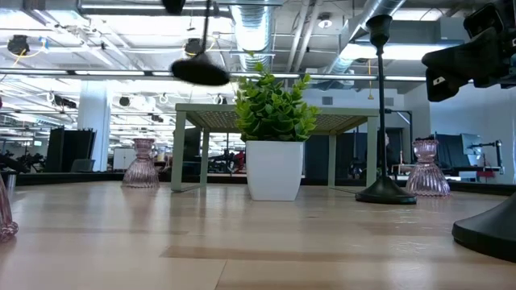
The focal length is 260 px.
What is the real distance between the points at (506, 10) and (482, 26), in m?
0.031
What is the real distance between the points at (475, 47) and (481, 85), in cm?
6.4
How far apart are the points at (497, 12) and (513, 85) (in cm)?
10.5
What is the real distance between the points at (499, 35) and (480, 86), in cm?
6.8
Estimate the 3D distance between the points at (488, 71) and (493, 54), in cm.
2.0
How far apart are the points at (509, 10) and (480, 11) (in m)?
0.033
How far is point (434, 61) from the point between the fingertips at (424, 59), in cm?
1.3
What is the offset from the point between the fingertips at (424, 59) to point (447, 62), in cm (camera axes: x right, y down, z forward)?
2.3, 0.7, -1.0
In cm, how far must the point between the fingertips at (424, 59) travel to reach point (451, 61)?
3.1
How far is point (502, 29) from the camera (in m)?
0.347
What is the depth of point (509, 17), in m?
0.341
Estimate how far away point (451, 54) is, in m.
0.345
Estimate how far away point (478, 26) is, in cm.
37.5
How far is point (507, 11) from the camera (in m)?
0.341
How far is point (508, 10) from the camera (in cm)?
34.0
